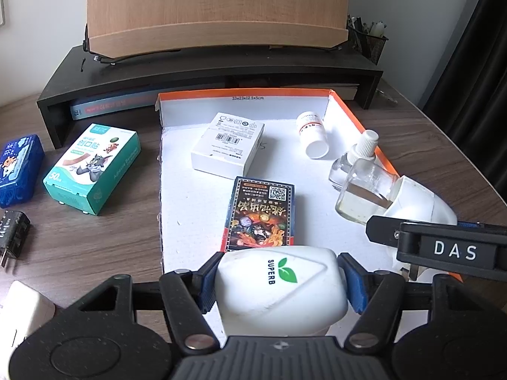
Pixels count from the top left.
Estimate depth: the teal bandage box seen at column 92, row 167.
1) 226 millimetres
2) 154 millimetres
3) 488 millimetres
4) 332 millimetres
1

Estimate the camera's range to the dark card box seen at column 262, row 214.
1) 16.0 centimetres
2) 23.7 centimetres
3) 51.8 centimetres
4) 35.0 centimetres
2

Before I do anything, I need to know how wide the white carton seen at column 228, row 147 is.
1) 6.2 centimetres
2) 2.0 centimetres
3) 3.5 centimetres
1

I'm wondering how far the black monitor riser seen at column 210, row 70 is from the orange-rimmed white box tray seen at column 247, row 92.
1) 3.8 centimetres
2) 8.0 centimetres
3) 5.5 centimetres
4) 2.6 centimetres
3

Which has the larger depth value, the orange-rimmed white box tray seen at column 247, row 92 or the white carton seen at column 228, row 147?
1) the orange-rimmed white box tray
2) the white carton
1

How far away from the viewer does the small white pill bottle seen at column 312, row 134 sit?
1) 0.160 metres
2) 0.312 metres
2

